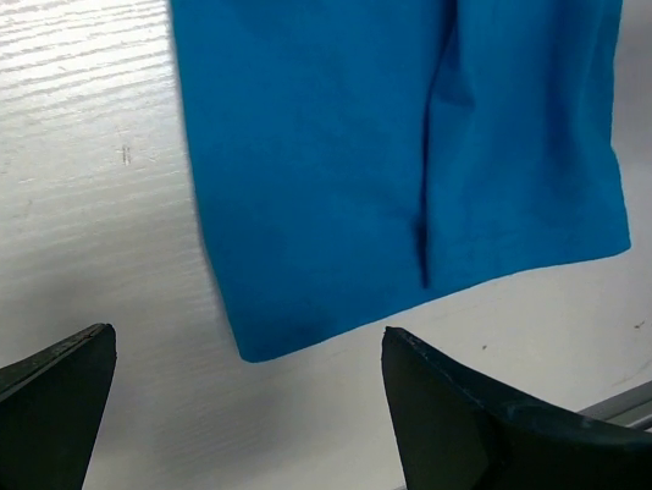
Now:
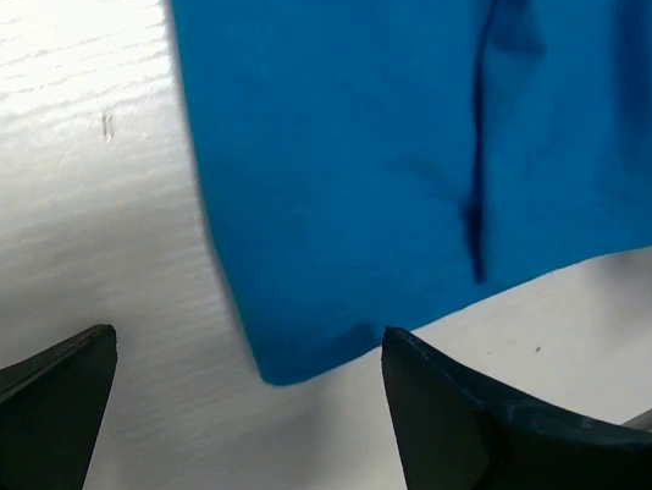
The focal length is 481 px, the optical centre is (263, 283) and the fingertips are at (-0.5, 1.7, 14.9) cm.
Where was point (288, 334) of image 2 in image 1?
[263, 321]
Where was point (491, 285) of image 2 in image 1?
[435, 290]
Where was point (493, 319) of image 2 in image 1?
[441, 319]
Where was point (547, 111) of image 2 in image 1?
[484, 150]
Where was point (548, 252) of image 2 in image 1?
[484, 264]
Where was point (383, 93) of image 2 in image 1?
[346, 133]
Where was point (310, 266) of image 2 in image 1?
[283, 268]
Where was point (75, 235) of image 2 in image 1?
[97, 237]
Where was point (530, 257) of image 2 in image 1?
[468, 268]
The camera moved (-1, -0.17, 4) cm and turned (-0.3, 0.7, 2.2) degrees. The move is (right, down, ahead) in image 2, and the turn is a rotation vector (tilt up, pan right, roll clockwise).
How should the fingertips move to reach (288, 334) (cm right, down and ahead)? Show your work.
Match in image 1: (263, 321)
Lens distortion: small
With the camera's turn undone = (263, 321) rotated by (0.3, -0.7, -2.2) degrees = (259, 319)
Parallax in x = 259 - 288 = -29 px
Pixels from centre = 259 - 263 = -4 px
Depth = (focal length * move right - pixels from centre * move ahead) / parallax = (481 * (-1) - (-4) * 4) / (-29) = (-481 - (-16)) / (-29) = -465 / (-29) = 16.0 cm
Right of the camera = (x - centre x) * depth / focal length = (288 - 263) * 16.0 / 481 = 0.8 cm
Down from the camera = (y - centre y) * depth / focal length = (334 - 283) * 16.0 / 481 = 1.7 cm
Offset = (right, down, depth) - fingertips = (0.8, 1.7, 16.0) - (-0.5, 1.7, 14.9) = (1.3, 0.0, 1.1) cm
Between the fingers? maybe
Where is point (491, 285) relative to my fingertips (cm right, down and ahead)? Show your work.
Match in image 1: (435, 290)
Lens distortion: small
With the camera's turn undone = (435, 290) rotated by (0.3, -0.7, -2.2) degrees = (428, 281)
Parallax in x = 428 - 491 = -63 px
Pixels from centre = 428 - 263 = 165 px
Depth = (focal length * move right - pixels from centre * move ahead) / parallax = (481 * (-1) - 165 * 4) / (-63) = (-481 - 660) / (-63) = -1141 / (-63) = 18.1 cm
Right of the camera = (x - centre x) * depth / focal length = (491 - 263) * 18.1 / 481 = 8.6 cm
Down from the camera = (y - centre y) * depth / focal length = (285 - 283) * 18.1 / 481 = 0.1 cm
Offset = (right, down, depth) - fingertips = (8.6, 0.1, 18.1) - (-0.5, 1.7, 14.9) = (9.1, -1.6, 3.2) cm
Between the fingers? no
